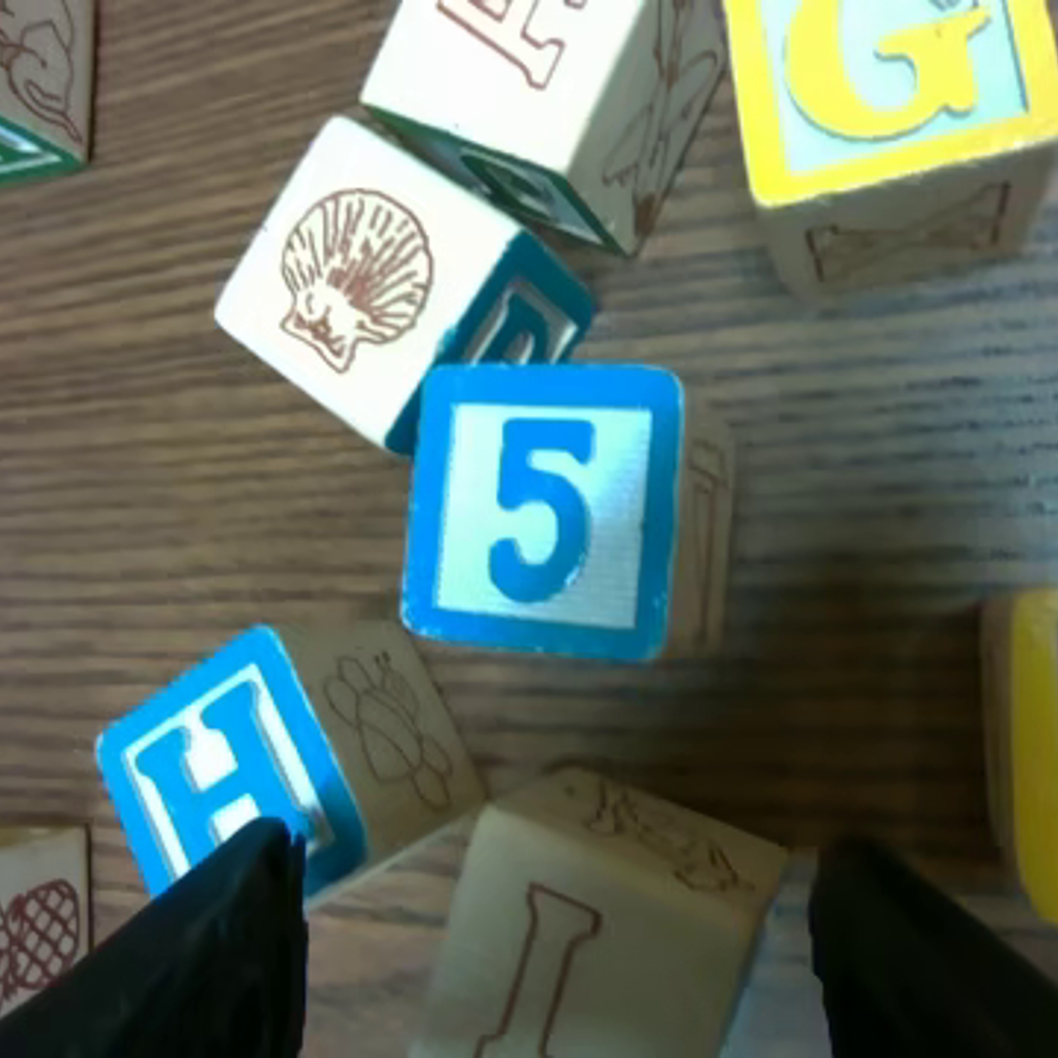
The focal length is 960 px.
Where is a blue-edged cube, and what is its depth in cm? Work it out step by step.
Position in the image: (574, 468)
Opposite edges: (557, 651), (586, 364)
Size in pixels = √((586 - 557)² + (651 - 364)²) = 288 px
True size ≈ 3.0 cm
Distance from the camera = focal length · true size / size in pixels = 960 · 3.0 / 288 = 10.0 cm
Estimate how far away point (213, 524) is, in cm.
14.9
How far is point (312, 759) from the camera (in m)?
0.105
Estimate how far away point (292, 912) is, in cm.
8.5
